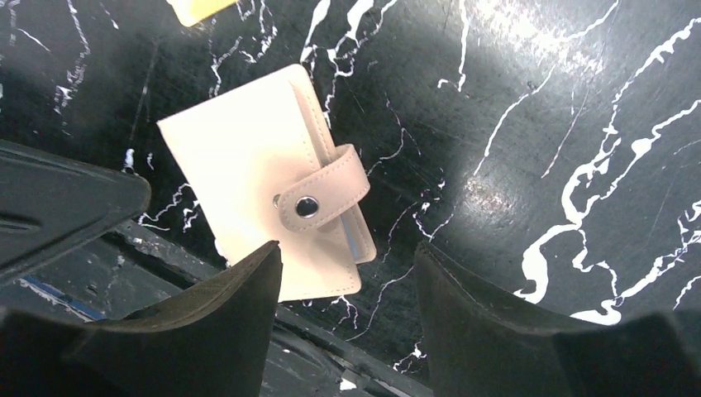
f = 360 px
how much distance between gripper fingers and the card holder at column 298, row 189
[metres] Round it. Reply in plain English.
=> The card holder at column 298, row 189 sits 0.03 m from the gripper's fingertips.
